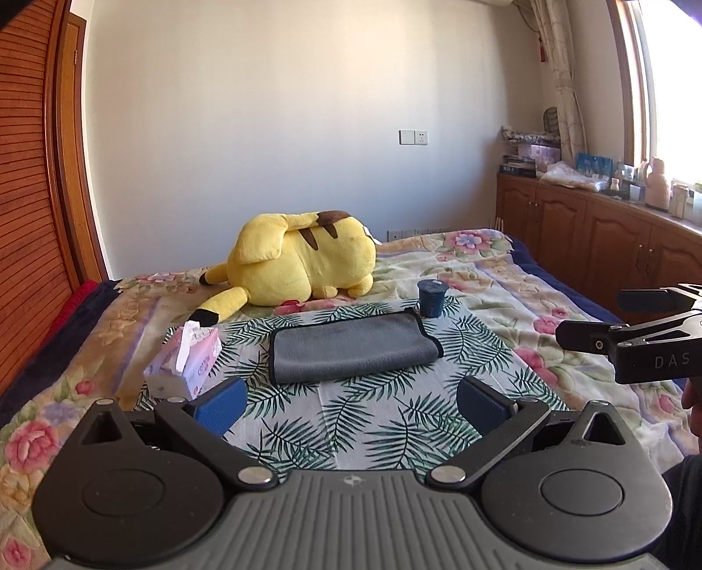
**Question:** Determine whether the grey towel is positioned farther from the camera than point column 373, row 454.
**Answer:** yep

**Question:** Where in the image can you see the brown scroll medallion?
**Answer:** I'd need a view that shows the brown scroll medallion, and this one doesn't.

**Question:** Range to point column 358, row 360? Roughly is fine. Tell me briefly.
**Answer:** About 536 mm from the camera.

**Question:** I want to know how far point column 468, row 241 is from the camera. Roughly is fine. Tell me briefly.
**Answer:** 1140 mm or so.

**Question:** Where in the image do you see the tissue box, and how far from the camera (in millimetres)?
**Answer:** column 187, row 362, 477 mm

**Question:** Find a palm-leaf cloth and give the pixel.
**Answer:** column 373, row 434

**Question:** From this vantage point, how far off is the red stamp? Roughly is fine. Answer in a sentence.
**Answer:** I can't answer that: there isn't a red stamp in the photo.

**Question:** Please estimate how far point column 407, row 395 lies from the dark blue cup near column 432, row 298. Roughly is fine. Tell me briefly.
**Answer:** approx 258 mm

